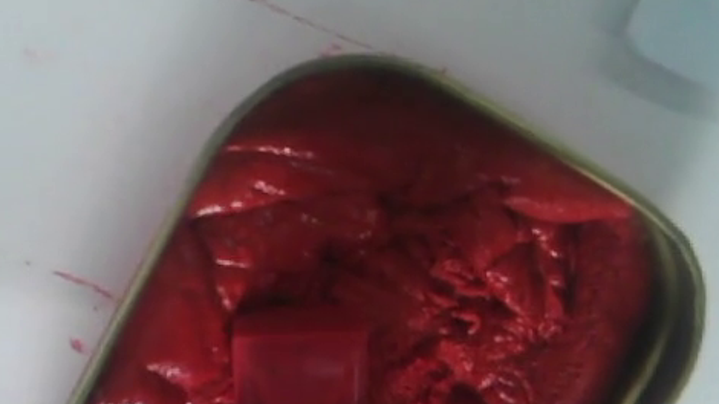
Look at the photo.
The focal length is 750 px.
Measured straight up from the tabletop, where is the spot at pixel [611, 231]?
approx. 0.0 inches

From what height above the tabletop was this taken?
approx. 4.7 inches

